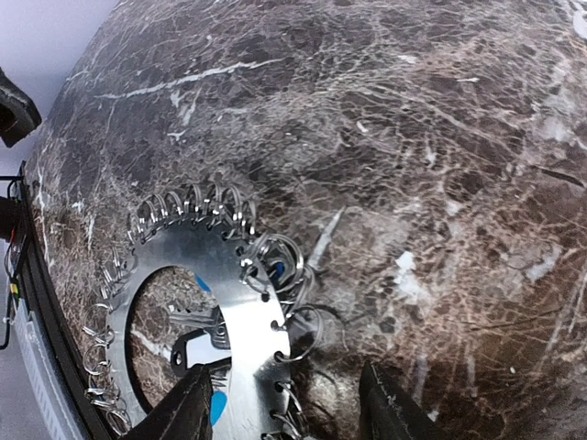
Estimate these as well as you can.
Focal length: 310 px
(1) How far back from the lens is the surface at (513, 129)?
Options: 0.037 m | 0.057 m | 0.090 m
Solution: 0.090 m
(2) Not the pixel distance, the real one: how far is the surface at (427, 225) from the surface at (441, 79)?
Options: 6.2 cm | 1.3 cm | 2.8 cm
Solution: 6.2 cm
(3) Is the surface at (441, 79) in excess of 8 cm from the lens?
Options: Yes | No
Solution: Yes
